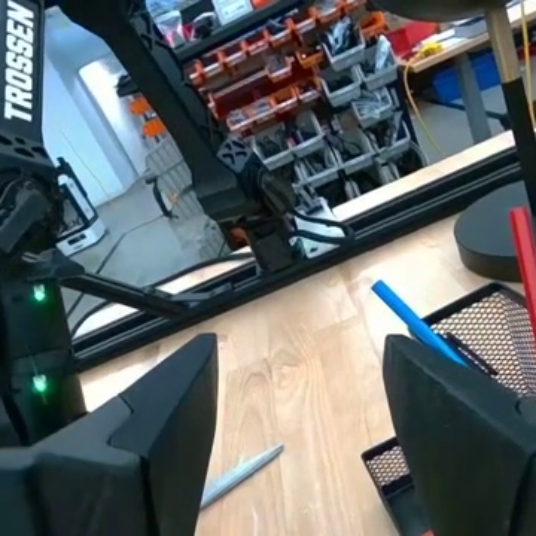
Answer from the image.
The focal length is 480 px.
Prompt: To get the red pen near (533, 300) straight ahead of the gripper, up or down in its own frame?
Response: Down.

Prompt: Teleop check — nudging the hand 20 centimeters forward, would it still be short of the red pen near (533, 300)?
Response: Nope.

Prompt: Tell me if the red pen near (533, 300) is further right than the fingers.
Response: Yep.

